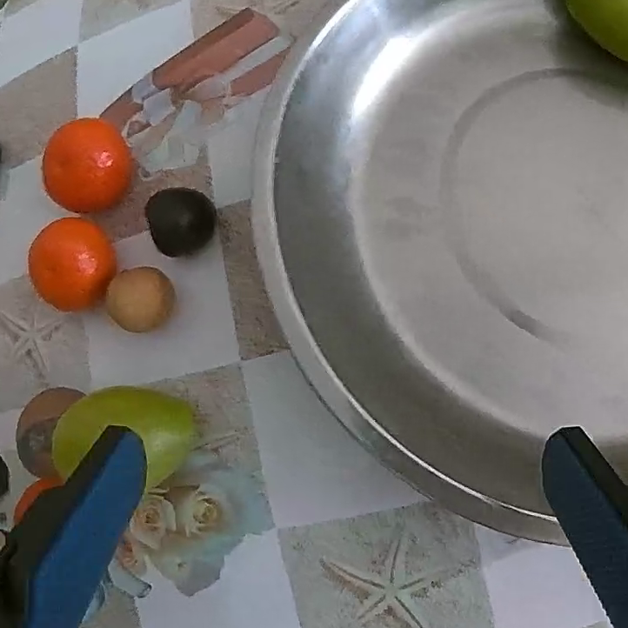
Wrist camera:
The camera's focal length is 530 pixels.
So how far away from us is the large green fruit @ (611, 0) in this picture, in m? 0.168m
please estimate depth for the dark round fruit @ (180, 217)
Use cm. 18.8cm
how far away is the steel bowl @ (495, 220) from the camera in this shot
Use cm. 18.7cm
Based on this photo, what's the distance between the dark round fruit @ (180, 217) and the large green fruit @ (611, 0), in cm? 18.7cm
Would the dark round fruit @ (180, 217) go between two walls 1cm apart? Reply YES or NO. NO
